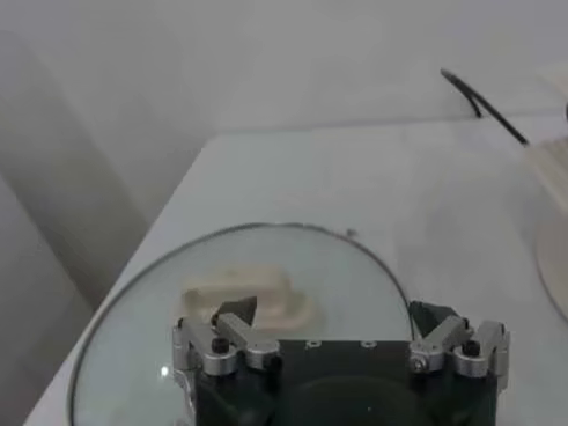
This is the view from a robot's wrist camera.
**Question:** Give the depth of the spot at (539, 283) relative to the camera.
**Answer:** around 12.8 inches

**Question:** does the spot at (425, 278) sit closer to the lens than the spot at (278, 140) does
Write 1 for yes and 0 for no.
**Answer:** 1

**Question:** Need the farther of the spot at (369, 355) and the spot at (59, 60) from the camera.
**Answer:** the spot at (59, 60)

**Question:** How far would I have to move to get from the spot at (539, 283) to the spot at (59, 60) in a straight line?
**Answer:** around 28.3 inches

